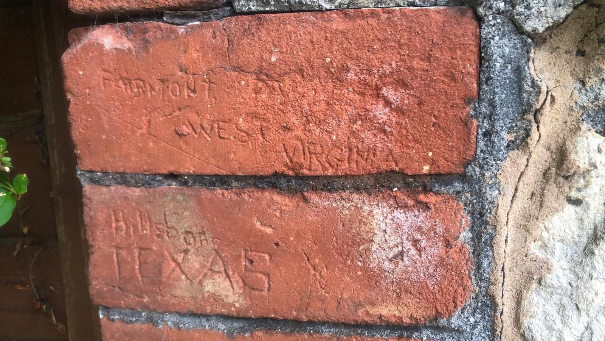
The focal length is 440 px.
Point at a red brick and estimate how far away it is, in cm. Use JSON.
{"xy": [278, 92], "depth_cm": 21.4}
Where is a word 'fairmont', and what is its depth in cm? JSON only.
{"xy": [162, 86], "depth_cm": 22.2}
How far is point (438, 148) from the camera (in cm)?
20.8
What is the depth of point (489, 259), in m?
0.215
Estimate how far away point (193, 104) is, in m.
0.221
